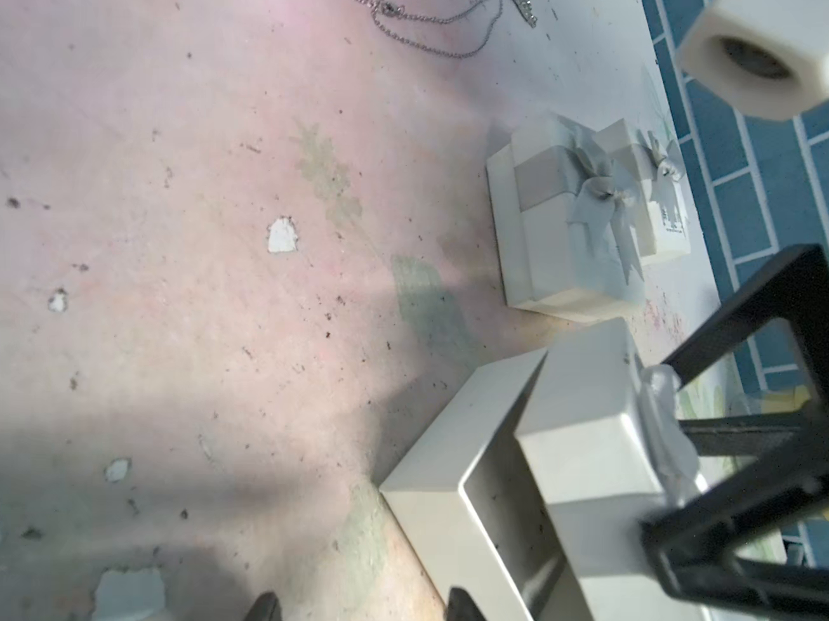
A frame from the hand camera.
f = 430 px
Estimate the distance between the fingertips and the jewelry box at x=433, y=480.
around 33mm
